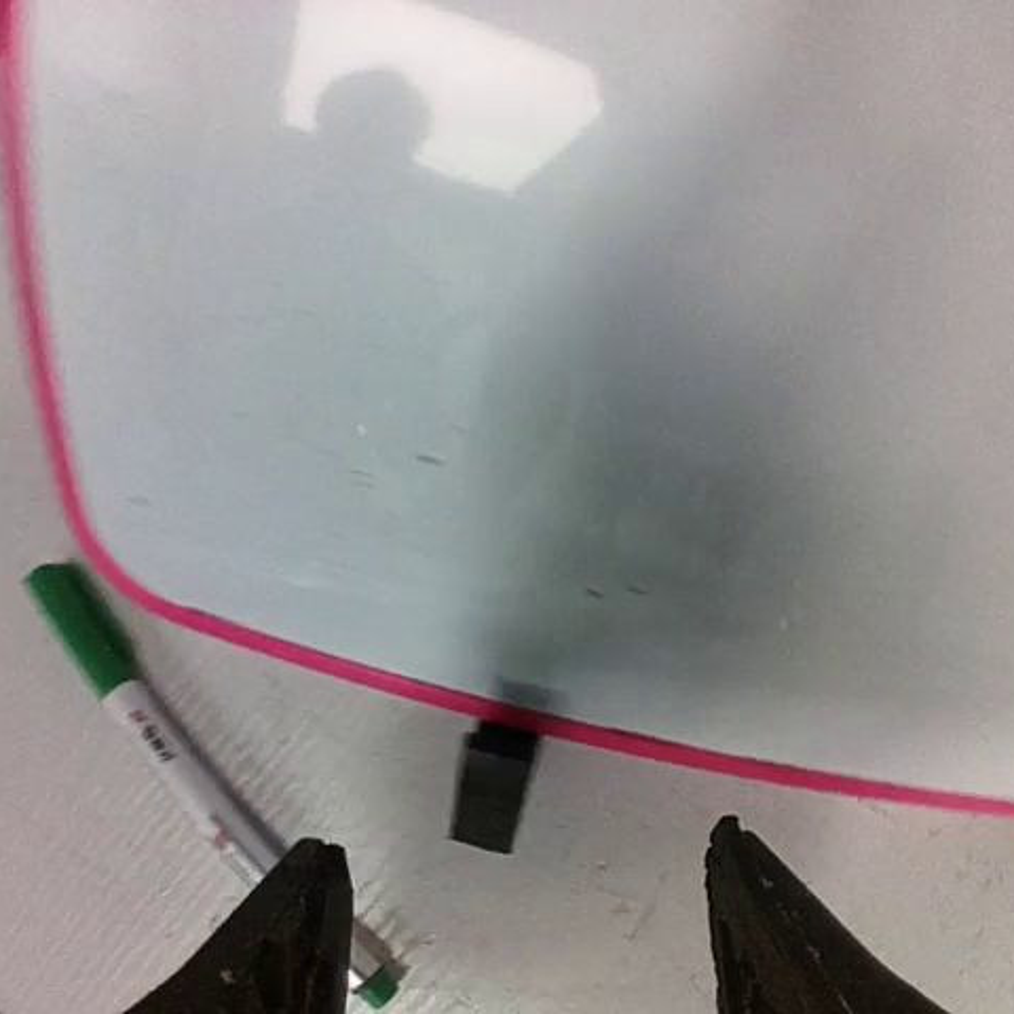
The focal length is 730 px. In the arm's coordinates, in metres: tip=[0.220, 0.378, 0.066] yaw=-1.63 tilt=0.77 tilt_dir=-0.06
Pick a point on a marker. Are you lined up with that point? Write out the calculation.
Marker: at (64, 592)
Going straight down, the gripper lands at: (531, 818)
Error right in the picture ≈ -0.125 m
Error up in the picture ≈ 0.051 m
Picture right, in the arm's axes = (cos(yaw), sin(yaw)) = (cos(-1.63), sin(-1.63)) = (-0.059, -0.998)
Picture up, in the arm's axes = (-sin(yaw), cos(yaw)) = (0.998, -0.059)
Move = error right * picture right + error up * picture up = -0.125 * (-0.059, -0.998) + 0.051 * (0.998, -0.059) = (0.058, 0.122) m
New position = tip + move = (0.220, 0.378) + (0.058, 0.122) = (0.278, 0.500) m
Length of the move = sqrt(0.058^2 + 0.122^2) = 0.135 m
Lined up (within 0.02 m)? 0.135 >= 0.02, so no
